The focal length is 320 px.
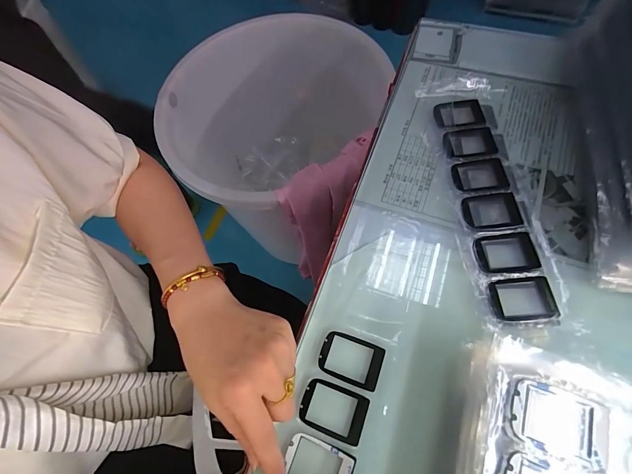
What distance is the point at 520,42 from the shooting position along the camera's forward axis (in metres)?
0.413

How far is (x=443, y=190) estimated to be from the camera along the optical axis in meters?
0.325

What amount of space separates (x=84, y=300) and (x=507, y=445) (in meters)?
0.291

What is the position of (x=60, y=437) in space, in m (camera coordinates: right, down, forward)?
(-0.163, 0.128, 0.202)

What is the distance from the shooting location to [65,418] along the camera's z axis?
0.652 ft

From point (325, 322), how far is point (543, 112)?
343mm

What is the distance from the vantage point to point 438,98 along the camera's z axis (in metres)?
0.365

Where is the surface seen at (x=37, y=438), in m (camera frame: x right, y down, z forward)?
(-0.171, 0.123, 0.193)

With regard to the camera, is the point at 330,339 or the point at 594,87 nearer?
the point at 330,339

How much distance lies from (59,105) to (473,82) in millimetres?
414

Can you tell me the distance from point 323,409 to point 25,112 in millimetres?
315

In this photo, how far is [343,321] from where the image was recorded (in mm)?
280

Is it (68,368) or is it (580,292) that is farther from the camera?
(580,292)

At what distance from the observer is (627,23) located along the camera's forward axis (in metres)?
0.314

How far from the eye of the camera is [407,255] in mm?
305

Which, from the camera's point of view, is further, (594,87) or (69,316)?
(594,87)

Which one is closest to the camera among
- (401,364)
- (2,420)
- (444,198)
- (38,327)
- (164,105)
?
(2,420)

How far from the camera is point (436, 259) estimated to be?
0.985 ft

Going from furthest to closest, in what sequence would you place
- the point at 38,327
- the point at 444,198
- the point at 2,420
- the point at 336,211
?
1. the point at 336,211
2. the point at 444,198
3. the point at 38,327
4. the point at 2,420

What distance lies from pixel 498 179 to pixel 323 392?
0.264 meters

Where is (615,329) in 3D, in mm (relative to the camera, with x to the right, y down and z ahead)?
(249, 77, 262)

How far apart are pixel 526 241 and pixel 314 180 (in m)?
0.349

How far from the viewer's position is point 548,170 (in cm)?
32.9
